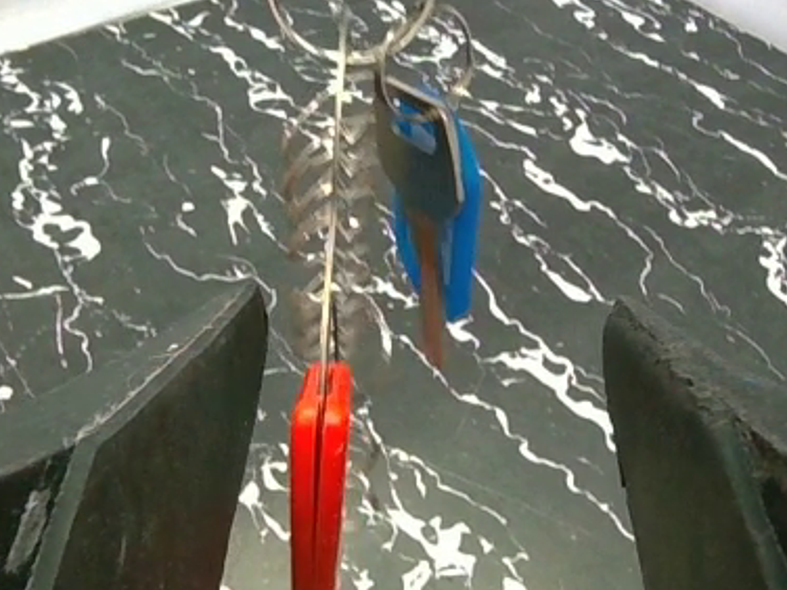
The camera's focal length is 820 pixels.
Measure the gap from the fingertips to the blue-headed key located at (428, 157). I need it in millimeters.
39 millimeters
